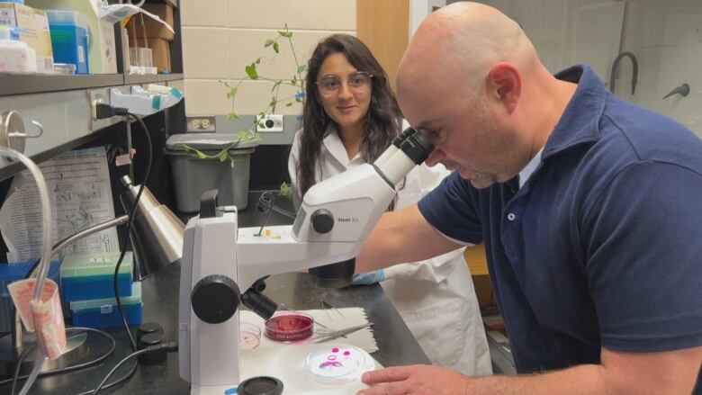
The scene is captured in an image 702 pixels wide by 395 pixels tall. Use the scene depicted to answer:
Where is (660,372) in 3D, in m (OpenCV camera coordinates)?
(0.48, 0.27, 0.82)

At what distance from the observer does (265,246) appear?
3.05ft

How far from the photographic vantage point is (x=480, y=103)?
960 mm

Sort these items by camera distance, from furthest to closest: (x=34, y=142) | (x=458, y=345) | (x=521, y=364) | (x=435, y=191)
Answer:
1. (x=458, y=345)
2. (x=435, y=191)
3. (x=521, y=364)
4. (x=34, y=142)

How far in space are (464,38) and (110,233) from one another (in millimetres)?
1086

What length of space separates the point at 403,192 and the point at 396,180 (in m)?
0.94

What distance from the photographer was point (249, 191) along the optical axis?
2799 mm

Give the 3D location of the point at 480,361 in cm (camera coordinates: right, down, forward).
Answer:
(46, 58, 190)

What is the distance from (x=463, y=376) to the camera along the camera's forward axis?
97 cm

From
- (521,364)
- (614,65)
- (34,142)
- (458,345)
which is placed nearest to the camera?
(34,142)

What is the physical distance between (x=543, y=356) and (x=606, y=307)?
0.26 meters

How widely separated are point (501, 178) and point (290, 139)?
1840mm

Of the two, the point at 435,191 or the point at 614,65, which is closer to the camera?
the point at 435,191

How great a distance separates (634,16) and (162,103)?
216 centimetres

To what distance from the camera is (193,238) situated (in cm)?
91

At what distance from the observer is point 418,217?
1.39 metres

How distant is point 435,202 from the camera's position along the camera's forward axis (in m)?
1.36

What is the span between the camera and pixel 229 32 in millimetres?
2641

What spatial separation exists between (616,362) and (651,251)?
0.63ft

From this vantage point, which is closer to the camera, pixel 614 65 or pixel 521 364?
pixel 521 364

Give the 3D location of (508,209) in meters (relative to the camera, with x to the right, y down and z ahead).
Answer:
(0.31, 0.02, 1.04)

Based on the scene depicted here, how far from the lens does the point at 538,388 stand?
0.90 m

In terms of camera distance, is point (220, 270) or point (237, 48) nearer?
point (220, 270)
